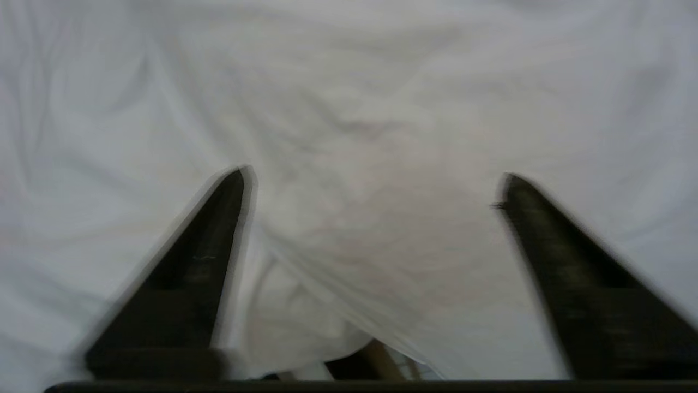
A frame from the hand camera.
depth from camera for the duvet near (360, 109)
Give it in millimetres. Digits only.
237
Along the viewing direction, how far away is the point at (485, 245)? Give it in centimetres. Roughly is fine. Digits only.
22
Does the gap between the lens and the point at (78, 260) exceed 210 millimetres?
Yes.
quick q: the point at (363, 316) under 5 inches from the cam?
No.
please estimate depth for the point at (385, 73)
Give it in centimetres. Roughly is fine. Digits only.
23
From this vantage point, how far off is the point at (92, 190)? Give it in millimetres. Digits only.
333
